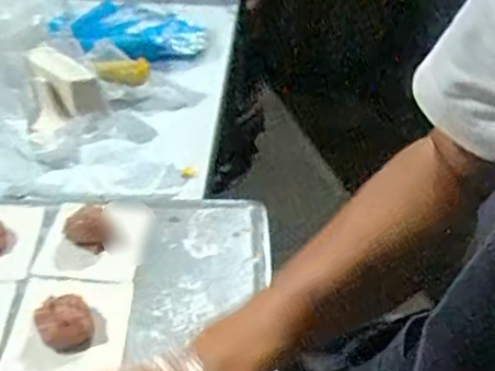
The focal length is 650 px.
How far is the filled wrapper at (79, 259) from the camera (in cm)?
48.9
